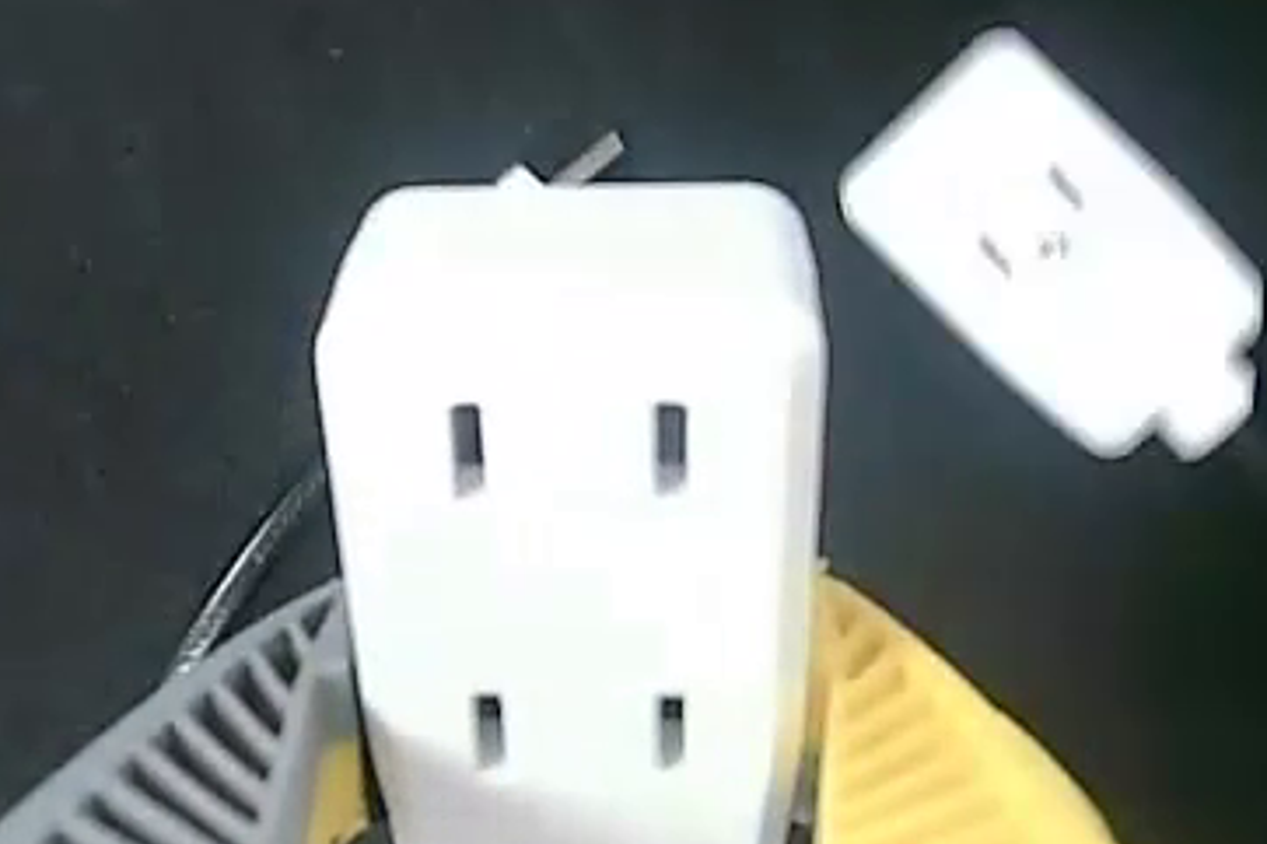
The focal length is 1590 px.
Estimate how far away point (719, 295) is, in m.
0.104
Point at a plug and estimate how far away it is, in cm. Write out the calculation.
Location: (999, 197)
Edges: (913, 106), (1235, 428)
Span in pixels = sqrt((1235 - 913)**2 + (428 - 106)**2) = 455 px
Actual span ~ 5.8 cm
Distance = focal length * actual span / span in pixels = 1590 * 5.8 / 455 = 20.3 cm
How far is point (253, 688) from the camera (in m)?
0.113
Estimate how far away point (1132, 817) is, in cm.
21.7
